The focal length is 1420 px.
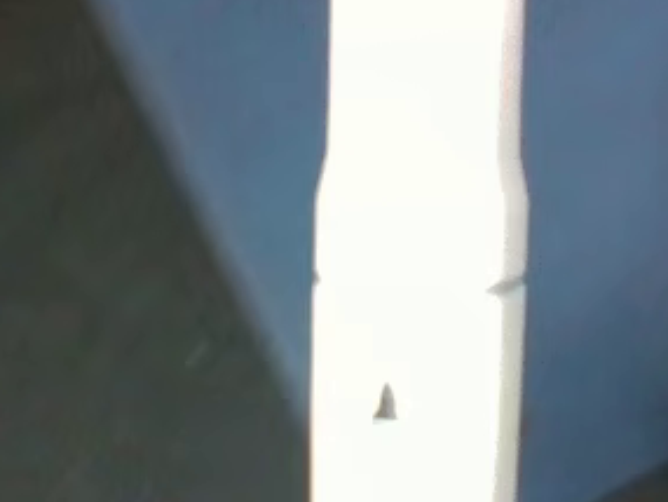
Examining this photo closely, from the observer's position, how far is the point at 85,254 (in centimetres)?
23.2

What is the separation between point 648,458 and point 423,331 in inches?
5.39

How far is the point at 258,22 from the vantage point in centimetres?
23.8

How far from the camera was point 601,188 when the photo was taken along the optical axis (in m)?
0.231

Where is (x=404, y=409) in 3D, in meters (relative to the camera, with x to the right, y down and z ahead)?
(0.005, 0.011, 0.097)

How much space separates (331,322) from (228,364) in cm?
13.1

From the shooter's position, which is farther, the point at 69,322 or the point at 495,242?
the point at 69,322

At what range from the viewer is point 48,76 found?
0.786ft

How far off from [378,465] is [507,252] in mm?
17

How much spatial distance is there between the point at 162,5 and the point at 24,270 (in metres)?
0.050

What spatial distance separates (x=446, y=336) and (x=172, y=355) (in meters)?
0.136

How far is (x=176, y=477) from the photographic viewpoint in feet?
0.738

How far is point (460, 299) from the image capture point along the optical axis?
9.7 cm

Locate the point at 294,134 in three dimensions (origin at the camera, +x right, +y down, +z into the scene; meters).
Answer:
(-0.006, -0.019, 0.233)

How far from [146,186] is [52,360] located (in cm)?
3.2

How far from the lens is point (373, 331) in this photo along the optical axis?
3.83 inches

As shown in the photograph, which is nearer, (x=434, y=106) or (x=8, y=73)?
(x=434, y=106)

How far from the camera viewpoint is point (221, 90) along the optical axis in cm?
23.7

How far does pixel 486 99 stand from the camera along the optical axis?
3.81 inches

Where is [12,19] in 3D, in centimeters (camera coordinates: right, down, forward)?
(-5.3, -3.8, 24.2)

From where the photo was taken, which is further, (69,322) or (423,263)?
(69,322)
